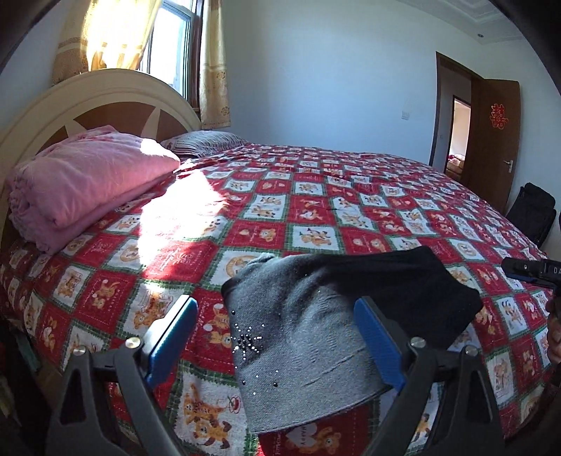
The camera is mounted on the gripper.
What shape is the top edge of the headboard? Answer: The top edge of the headboard is curved like an arch.
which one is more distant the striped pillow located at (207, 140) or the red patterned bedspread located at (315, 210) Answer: The striped pillow
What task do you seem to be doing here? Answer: You seem to be folding or handling a dark garment laid out on a bed.
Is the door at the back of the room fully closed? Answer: No, it's open.
